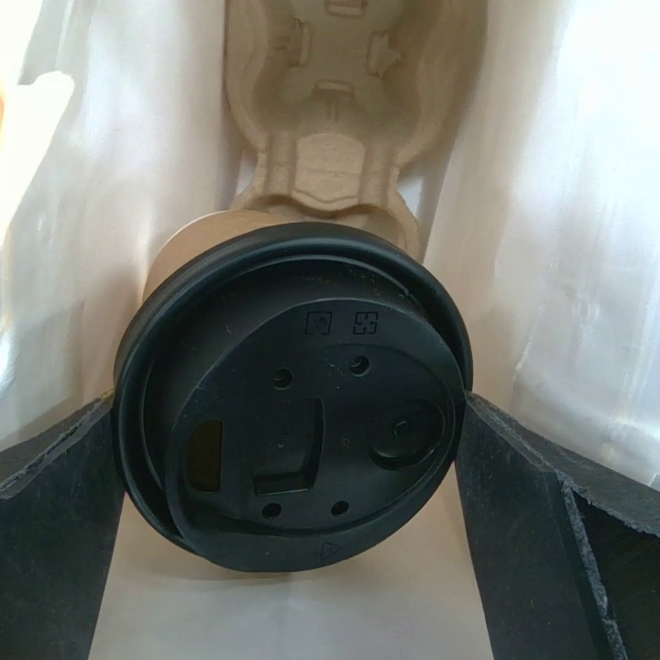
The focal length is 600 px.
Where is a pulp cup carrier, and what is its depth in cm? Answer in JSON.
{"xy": [323, 124], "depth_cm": 27.4}
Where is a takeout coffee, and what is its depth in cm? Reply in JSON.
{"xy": [295, 412], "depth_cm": 12.5}
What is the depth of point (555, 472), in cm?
9.2
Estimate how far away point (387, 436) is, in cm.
13.4
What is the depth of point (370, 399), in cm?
12.9
